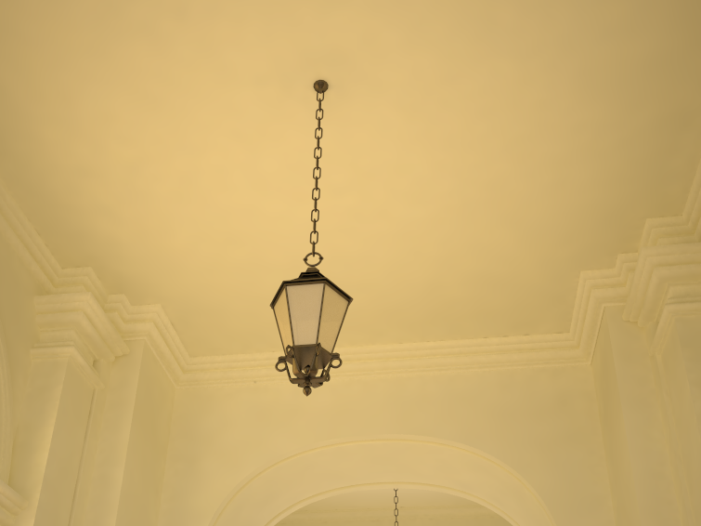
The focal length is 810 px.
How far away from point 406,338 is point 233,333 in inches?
71.7

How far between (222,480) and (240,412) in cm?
82

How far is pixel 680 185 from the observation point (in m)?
6.87

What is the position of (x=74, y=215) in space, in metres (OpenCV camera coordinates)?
(-2.39, -0.41, 7.18)

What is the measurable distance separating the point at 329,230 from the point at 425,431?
93.2 inches

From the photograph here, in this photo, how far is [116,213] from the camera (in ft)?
23.5

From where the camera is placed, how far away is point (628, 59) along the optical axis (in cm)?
597

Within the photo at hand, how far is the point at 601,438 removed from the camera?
7904 millimetres

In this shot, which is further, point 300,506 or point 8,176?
point 300,506

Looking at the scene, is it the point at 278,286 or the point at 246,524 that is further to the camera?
the point at 246,524

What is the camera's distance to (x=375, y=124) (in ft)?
21.0

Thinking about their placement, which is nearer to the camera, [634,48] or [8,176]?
[634,48]

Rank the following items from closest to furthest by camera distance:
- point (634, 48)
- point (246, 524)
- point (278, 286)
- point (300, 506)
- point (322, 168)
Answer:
point (634, 48)
point (322, 168)
point (278, 286)
point (246, 524)
point (300, 506)

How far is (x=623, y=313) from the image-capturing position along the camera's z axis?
7528mm

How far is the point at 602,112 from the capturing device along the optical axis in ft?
20.7

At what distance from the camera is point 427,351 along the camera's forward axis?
862 cm

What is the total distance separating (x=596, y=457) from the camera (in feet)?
25.5

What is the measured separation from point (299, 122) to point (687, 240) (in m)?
3.39

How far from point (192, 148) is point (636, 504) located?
4.55 meters

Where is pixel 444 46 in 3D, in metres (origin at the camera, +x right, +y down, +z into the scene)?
(0.63, -1.42, 5.90)

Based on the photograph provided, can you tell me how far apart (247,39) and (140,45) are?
29.0 inches

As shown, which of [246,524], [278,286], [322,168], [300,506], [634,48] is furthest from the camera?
[300,506]

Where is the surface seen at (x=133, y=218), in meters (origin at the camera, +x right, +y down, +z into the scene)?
(-1.89, -0.38, 7.21)
